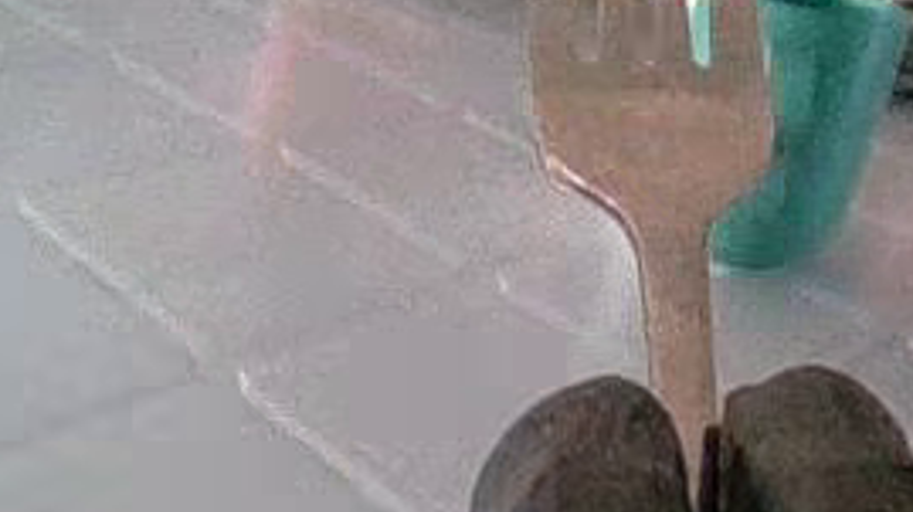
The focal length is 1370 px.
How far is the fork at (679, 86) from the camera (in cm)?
13.5
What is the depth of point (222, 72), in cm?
54.3
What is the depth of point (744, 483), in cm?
8.4
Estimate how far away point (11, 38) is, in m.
0.526
